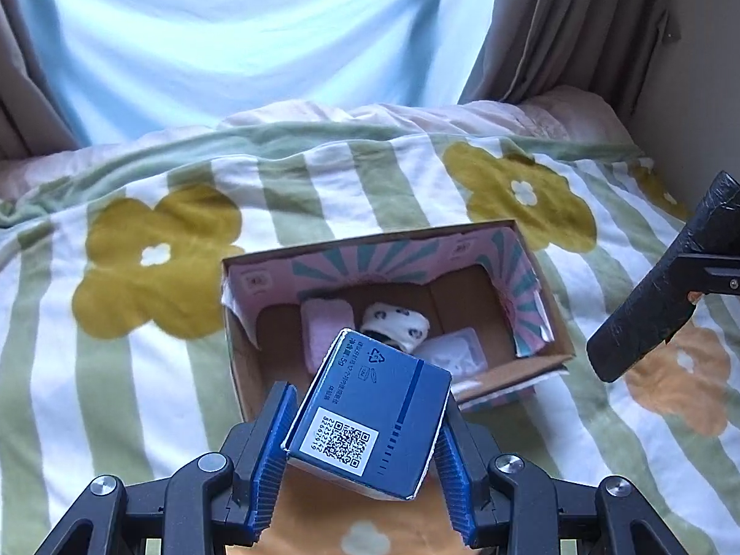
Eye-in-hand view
To grasp the blue carton, what opening width is needed?
Answer: 3.5 cm
camera to the blue carton distance pls
Answer: 9.2 cm
Need depth of the cardboard box near column 469, row 274 from the camera.
Answer: 46.8 cm
Camera-to-bed cover range?
Answer: 34.6 cm
How much is the distance from the bed cover near column 53, row 346 to the blue carton near column 369, row 415?
Answer: 45.6 cm
